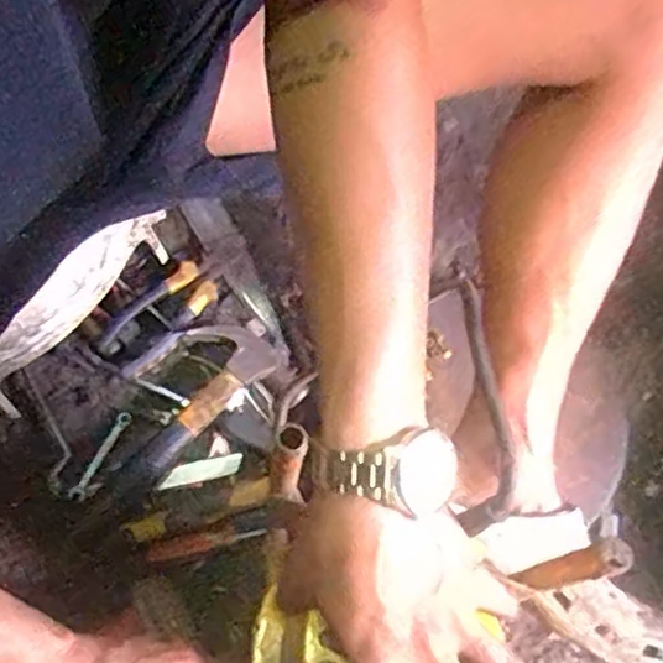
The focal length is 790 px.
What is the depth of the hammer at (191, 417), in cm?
78.5
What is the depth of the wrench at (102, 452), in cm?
78.3
